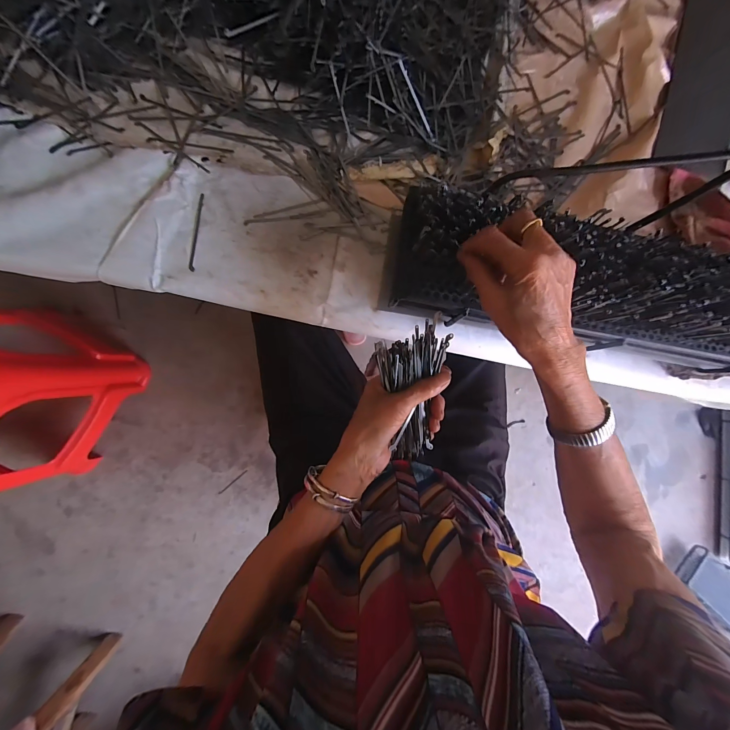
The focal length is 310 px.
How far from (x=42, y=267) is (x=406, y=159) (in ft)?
1.68

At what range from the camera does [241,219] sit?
43.0 centimetres

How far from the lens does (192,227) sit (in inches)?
16.45

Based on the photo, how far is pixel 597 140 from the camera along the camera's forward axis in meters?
0.51

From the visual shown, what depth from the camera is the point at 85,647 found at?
93.1cm

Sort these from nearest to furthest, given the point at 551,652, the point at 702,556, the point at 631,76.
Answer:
the point at 551,652 → the point at 631,76 → the point at 702,556

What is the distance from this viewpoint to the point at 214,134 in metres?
0.42

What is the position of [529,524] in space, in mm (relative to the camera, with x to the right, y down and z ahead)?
(588, 568, 1099)

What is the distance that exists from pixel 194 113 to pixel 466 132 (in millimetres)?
382

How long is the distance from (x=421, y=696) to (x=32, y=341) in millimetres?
1209

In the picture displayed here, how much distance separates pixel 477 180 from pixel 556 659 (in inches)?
21.05

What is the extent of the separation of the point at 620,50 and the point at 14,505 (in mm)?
1773

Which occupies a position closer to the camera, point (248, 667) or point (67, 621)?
point (248, 667)

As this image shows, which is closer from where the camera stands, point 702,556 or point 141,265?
point 141,265

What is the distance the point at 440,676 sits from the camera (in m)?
0.18

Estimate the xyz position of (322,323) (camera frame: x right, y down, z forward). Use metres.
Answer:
(-0.061, -0.061, 0.446)

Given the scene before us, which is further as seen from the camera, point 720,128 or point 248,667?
point 720,128

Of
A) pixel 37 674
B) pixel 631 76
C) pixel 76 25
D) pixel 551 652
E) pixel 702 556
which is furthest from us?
pixel 702 556

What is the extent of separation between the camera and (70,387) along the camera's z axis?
730 mm

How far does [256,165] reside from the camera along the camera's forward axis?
43.0 centimetres

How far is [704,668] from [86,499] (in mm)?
1279

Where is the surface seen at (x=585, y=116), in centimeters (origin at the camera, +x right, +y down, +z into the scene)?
(36.2, -40.9, 50.6)

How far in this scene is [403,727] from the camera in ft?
0.53
